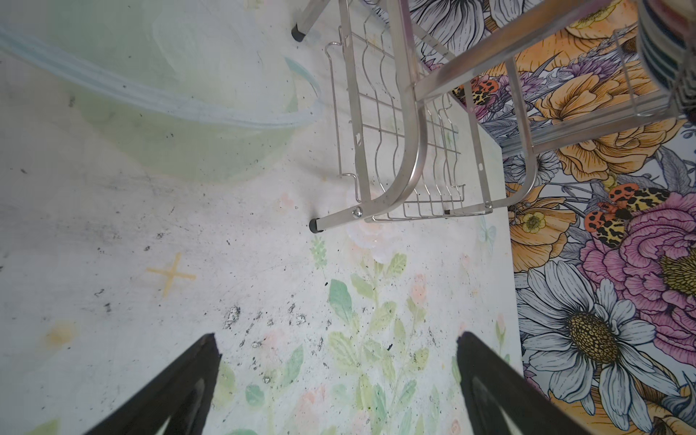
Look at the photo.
Q1. How do the rack at (410,151) and the spot at pixel (506,243) compare, which is closer to the camera? Tell me briefly.
A1. The rack at (410,151) is closest.

Q2. What is the depth value of the spot at pixel (266,131)? Tell me briefly.
A2. That's 0.262 m.

Q3. Please report the distance between the lens and the spot at pixel (562,217). Tell me briefly.
A3. 0.683 m.

Q4. In terms of distance from the camera, does the spot at pixel (137,77) exceed the spot at pixel (220,92)? Yes or no?
A4. No

Q5. Which is further off, the spot at pixel (284,233) or the spot at pixel (608,251)? Tell me briefly.
A5. The spot at pixel (608,251), it's more distant.

Q6. Judging from the image, how far is the spot at pixel (220,92) from the rack at (410,151)? Tell me briefly.
A6. approx 0.190 m

